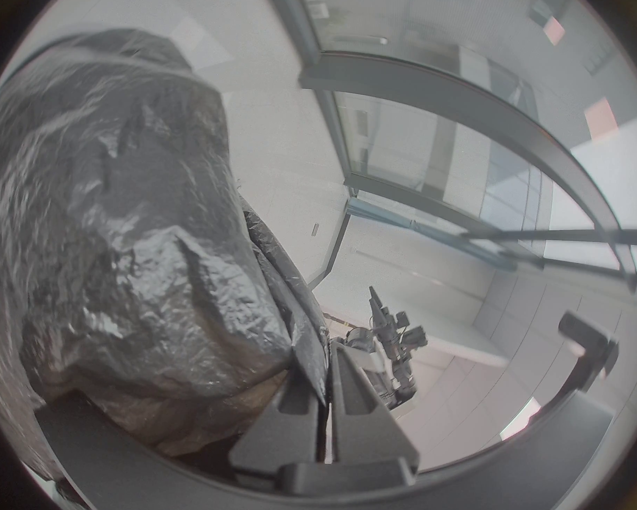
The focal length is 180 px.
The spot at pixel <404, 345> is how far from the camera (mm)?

428 mm.

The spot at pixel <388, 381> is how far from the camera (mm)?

440 mm.

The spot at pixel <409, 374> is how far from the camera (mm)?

427 mm.

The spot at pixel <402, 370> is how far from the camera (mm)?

429 mm.

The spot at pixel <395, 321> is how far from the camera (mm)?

444 mm.

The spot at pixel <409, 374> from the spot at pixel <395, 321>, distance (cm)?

17.4 cm.

